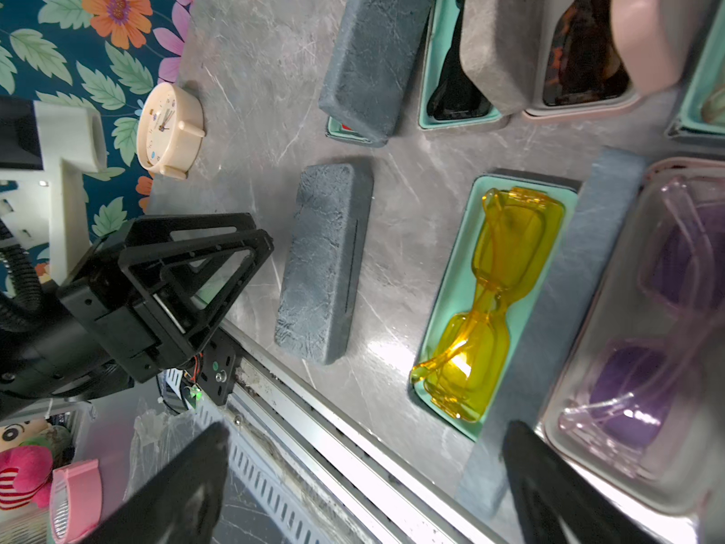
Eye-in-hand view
Question: What depth would a depth sensor at the camera report for the surface at 205,483?
[a] 51.2 cm [b] 9.4 cm [c] 16.5 cm [d] 29.1 cm
Answer: [b] 9.4 cm

Question: The surface at 591,64 vs the surface at 242,415, which is nearer the lens?
[a] the surface at 242,415 [b] the surface at 591,64
Answer: [b] the surface at 591,64

Question: Of the surface at 529,432 and the pink case near 601,339, which has the smaller depth?
[a] the surface at 529,432 [b] the pink case near 601,339
Answer: [a] the surface at 529,432

Question: How far off is the surface at 257,326 from whoever took this picture?
[a] 72.0 cm [b] 34.8 cm [c] 16.8 cm [d] 8.1 cm
Answer: [b] 34.8 cm

